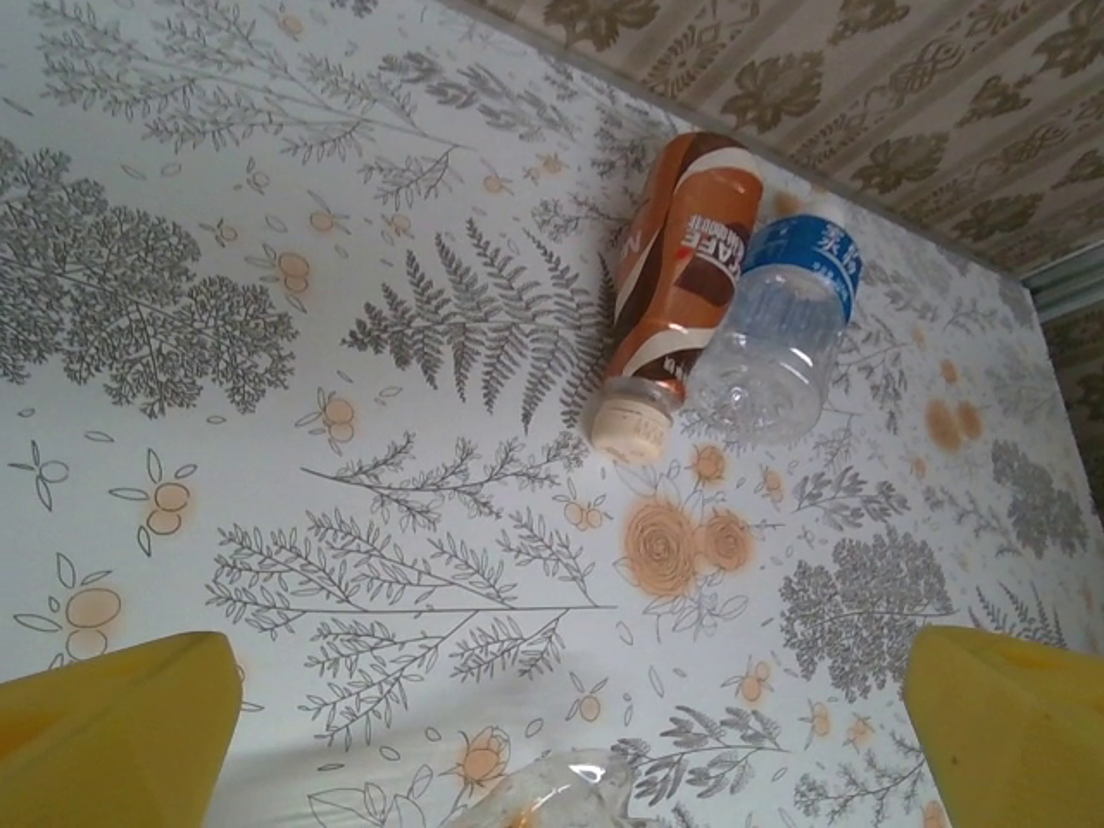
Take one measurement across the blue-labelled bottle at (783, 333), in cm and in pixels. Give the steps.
Real size ≈ 12.2 cm
Edge pixels: (733, 438), (835, 227)
Size in the image = sqrt((835 - 733)^2 + (438 - 227)^2) = 234 px
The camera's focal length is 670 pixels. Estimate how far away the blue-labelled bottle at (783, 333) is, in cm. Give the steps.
Depth = focal length * real size / size in the image = 670 * 12.2 / 234 = 34.9 cm
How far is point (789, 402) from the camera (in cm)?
31.2
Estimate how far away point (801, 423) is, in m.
0.314
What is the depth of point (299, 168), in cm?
27.0
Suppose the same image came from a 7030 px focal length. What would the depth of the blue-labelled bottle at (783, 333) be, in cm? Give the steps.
Depth = focal length * real size / size in the image = 7030 * 12.2 / 234 = 366.5 cm
